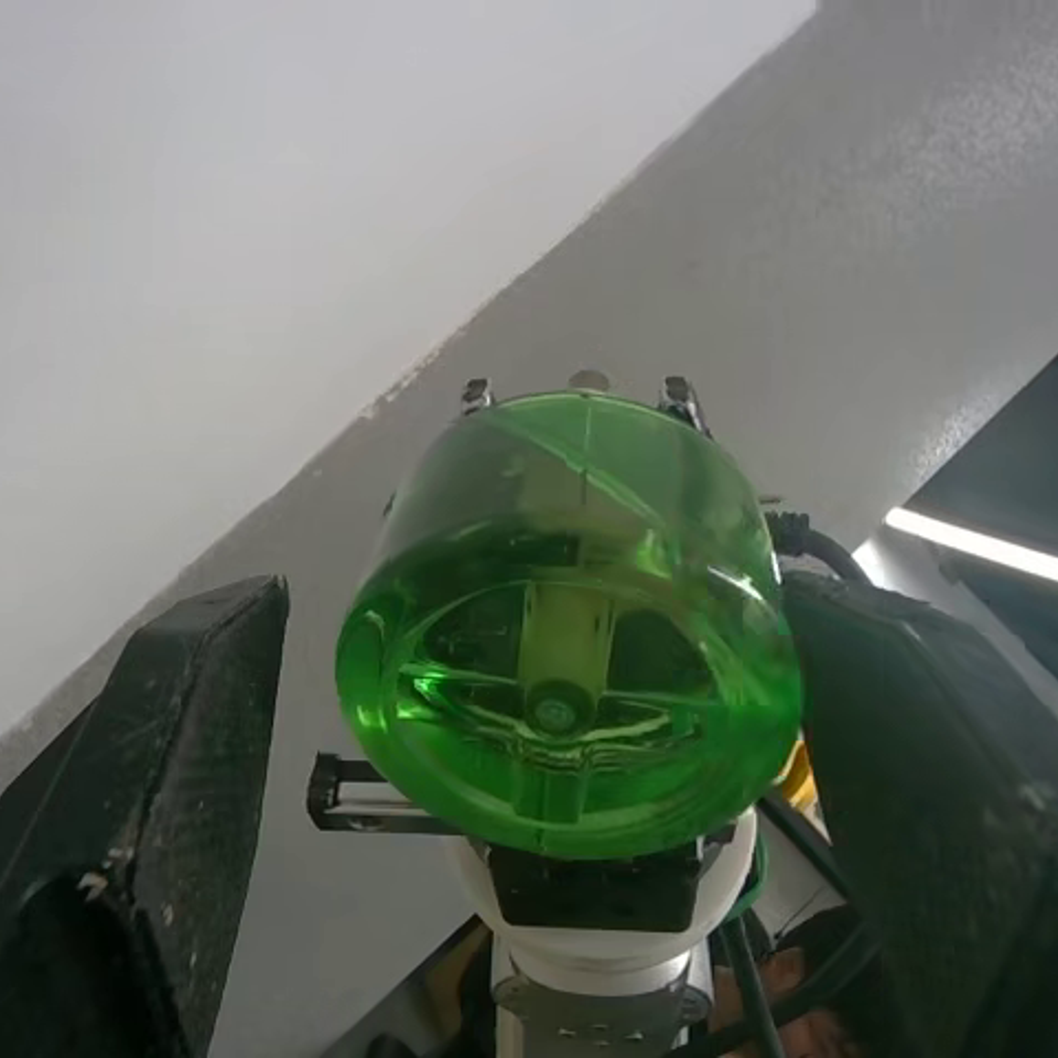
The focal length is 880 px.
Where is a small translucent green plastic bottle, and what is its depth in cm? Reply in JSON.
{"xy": [571, 671], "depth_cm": 8.8}
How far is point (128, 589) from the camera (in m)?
0.591
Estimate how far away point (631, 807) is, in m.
0.094
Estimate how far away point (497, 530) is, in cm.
8.4
